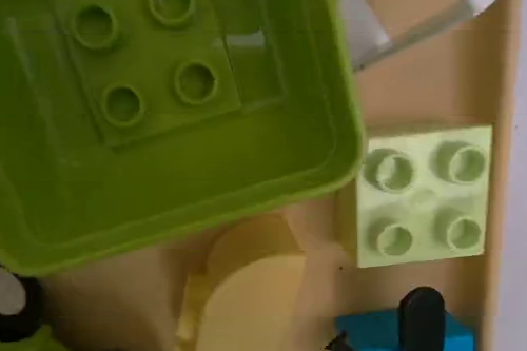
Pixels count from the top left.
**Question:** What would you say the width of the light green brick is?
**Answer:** 3.2 cm

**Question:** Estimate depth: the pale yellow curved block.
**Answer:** 9.2 cm

